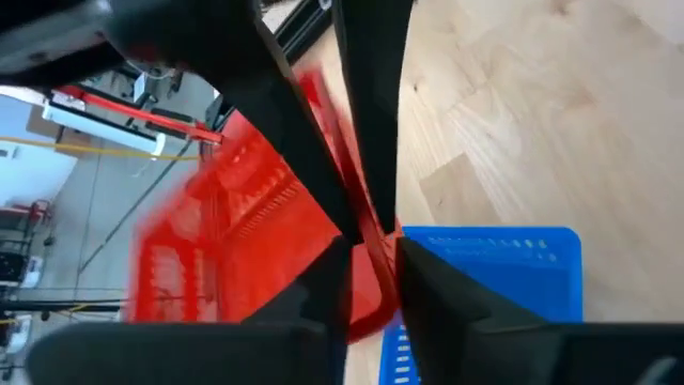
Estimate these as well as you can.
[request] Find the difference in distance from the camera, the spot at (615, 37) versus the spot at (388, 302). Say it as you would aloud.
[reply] Fourteen centimetres.
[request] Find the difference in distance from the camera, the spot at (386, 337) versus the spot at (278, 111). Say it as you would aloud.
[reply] Fifteen centimetres.
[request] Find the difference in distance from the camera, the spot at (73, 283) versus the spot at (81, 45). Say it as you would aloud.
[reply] Three hundred forty-four centimetres.
